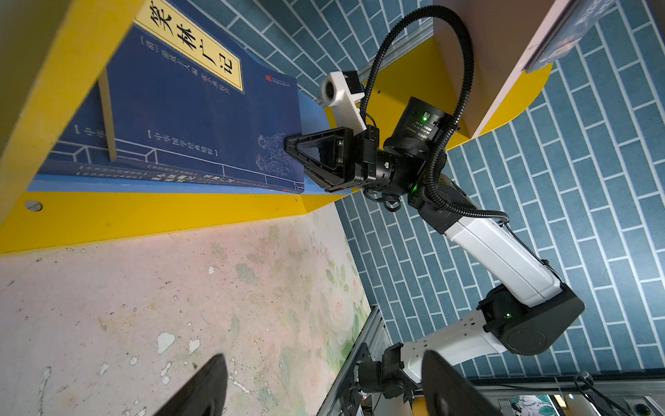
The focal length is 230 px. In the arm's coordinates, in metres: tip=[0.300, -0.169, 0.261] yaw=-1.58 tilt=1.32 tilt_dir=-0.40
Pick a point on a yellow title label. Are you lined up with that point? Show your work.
Yellow title label: pixel (160, 19)
Spot straight below the gripper: (81, 395)
Offset right in the image ≈ -0.109 m, after correcting for the viewing angle (in raw pixels, the point is right of the landing spot)
Offset up in the image ≈ 0.185 m
Image right, in the arm's axes = (cos(yaw), sin(yaw)) = (cos(-1.58), sin(-1.58)) = (-0.009, -1.000)
Image up, in the arm's axes = (-sin(yaw), cos(yaw)) = (1.000, -0.009)
Move = offset right × image right + offset up × image up = -0.109 × (-0.009, -1.000) + 0.185 × (1.000, -0.009) = (0.186, 0.107) m
Target = tip + move = (0.300, -0.169) + (0.186, 0.107) = (0.486, -0.062) m
Length of the move = √(0.186² + 0.107²) = 0.215 m
Lined up (within 0.02 m)? 0.215 ≥ 0.02, so no
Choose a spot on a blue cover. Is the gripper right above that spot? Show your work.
Blue cover: pixel (229, 127)
Spot straight below the gripper: (81, 395)
Offset right in the image ≈ -0.039 m, after correcting for the viewing angle (in raw pixels, the point is right of the landing spot)
Offset up in the image ≈ 0.168 m
Image right, in the arm's axes = (cos(yaw), sin(yaw)) = (cos(-1.58), sin(-1.58)) = (-0.009, -1.000)
Image up, in the arm's axes = (-sin(yaw), cos(yaw)) = (1.000, -0.009)
Move = offset right × image right + offset up × image up = -0.039 × (-0.009, -1.000) + 0.168 × (1.000, -0.009) = (0.168, 0.037) m
Target = tip + move = (0.300, -0.169) + (0.168, 0.037) = (0.468, -0.132) m
Length of the move = √(0.168² + 0.037²) = 0.172 m
Lined up (within 0.02 m)? 0.172 ≥ 0.02, so no
